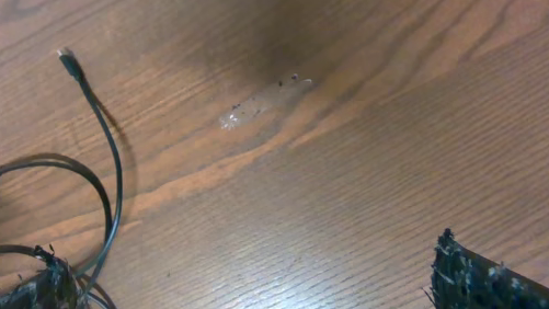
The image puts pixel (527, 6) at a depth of 283 mm.
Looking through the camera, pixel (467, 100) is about 280 mm away.
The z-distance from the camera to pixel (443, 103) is 281 mm.
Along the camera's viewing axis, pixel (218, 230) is 287 mm out.
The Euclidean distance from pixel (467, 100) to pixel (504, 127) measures 32 mm.
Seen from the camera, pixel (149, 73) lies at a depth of 306 mm.
